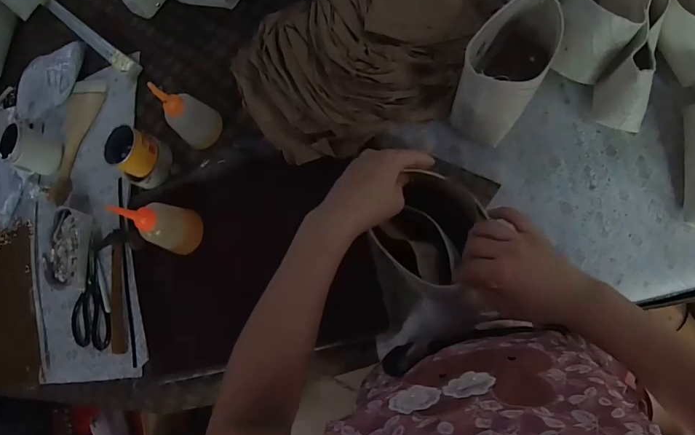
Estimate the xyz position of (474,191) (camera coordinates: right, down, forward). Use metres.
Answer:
(0.178, -0.038, 0.616)

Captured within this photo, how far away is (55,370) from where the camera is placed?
2.389 ft

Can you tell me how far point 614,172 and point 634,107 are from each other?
4.72 inches

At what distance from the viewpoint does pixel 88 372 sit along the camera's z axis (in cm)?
70.0

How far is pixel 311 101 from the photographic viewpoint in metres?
0.604

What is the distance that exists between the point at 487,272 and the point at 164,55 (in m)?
0.715

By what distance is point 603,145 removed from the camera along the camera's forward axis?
23.22 inches

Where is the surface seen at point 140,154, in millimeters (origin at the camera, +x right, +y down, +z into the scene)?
(-326, -100, 647)

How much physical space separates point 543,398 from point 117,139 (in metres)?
0.662

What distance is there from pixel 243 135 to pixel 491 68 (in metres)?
0.401

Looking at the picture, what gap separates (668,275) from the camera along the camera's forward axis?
20.96 inches

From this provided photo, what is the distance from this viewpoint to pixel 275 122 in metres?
0.646

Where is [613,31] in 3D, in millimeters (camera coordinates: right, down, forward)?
(327, -245, 462)

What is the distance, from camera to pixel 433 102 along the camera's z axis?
61.3cm

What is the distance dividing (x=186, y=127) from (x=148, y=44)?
0.309 m

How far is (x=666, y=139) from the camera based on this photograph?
22.33 inches

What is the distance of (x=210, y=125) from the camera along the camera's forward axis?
2.286 ft
